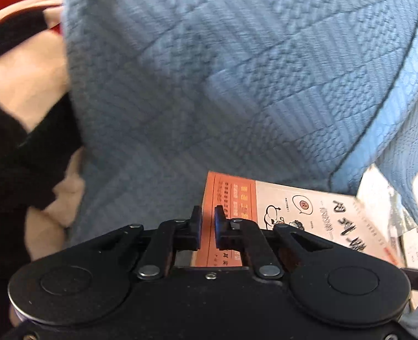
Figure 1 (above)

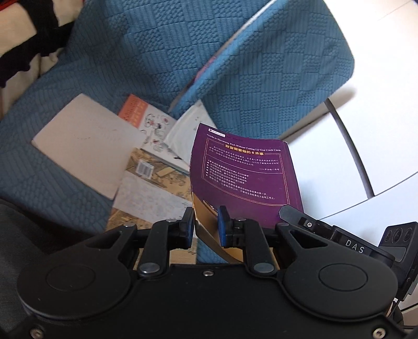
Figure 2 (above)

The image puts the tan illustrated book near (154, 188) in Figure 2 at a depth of 40.7cm.
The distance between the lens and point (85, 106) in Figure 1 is 17.5cm.
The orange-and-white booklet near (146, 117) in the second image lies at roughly 46.8cm from the camera.
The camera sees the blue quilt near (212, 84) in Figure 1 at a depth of 17.9cm.
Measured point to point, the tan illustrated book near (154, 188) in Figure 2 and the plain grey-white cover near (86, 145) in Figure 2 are 17.2cm apart.
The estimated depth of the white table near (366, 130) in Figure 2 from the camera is 51.6cm.
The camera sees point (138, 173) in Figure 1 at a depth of 22.0cm.
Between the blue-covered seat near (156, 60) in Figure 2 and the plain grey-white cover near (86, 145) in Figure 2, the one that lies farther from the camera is the blue-covered seat.
